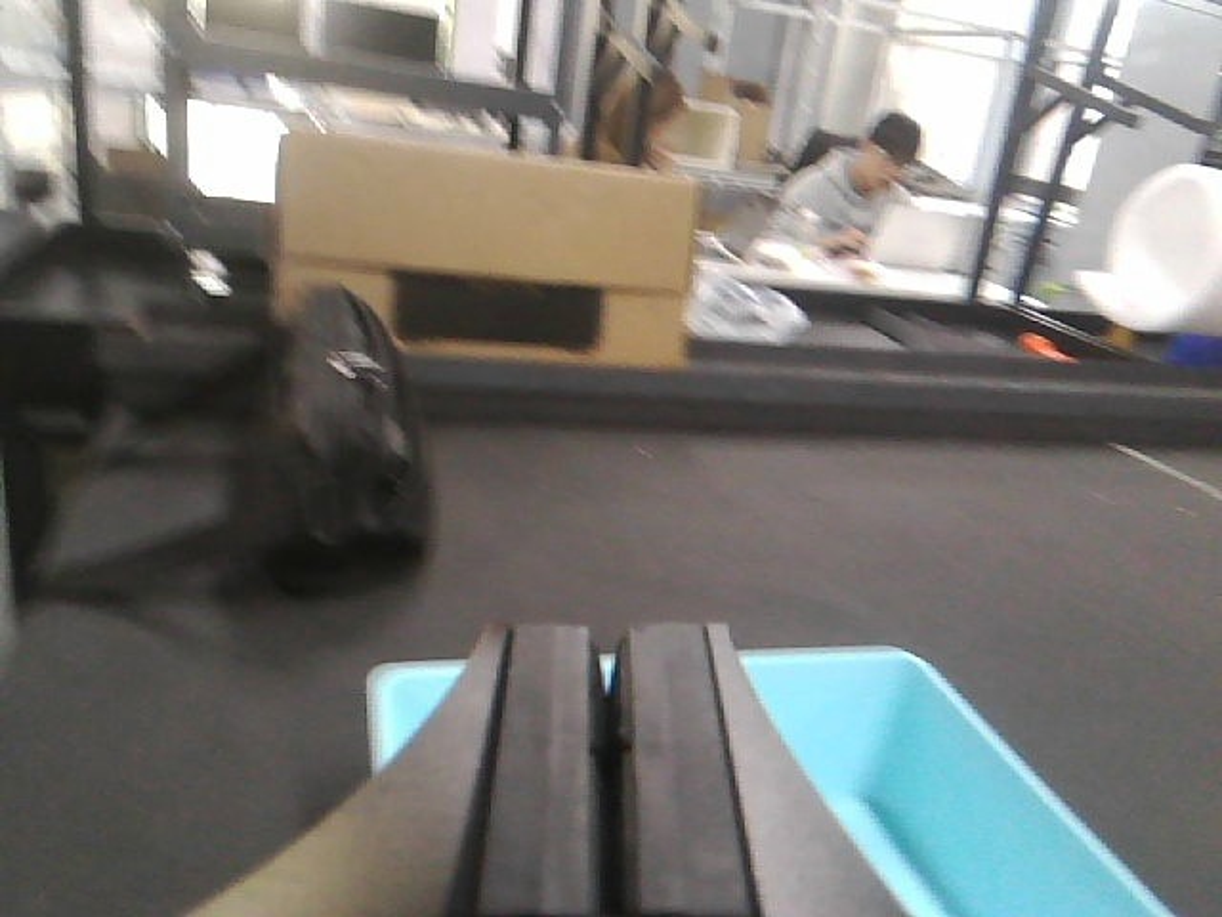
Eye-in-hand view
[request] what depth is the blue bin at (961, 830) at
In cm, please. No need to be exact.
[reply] About 51cm
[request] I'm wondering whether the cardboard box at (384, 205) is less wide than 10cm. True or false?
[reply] False
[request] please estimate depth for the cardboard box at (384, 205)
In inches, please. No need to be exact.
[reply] About 39in
